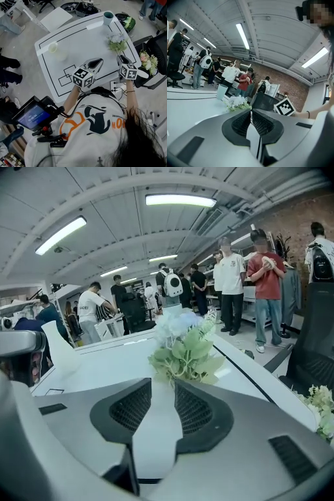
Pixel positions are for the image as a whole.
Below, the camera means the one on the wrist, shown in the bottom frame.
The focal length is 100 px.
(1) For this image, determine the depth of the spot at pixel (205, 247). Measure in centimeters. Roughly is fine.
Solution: ~282 cm
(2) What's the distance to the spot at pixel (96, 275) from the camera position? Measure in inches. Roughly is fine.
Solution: ~142 in
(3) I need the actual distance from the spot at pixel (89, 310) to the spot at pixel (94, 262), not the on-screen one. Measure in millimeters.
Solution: ~2733 mm
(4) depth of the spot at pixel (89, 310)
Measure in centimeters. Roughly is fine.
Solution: ~147 cm
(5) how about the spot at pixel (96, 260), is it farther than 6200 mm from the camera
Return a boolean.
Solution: false
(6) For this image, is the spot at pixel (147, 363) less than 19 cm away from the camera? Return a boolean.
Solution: false
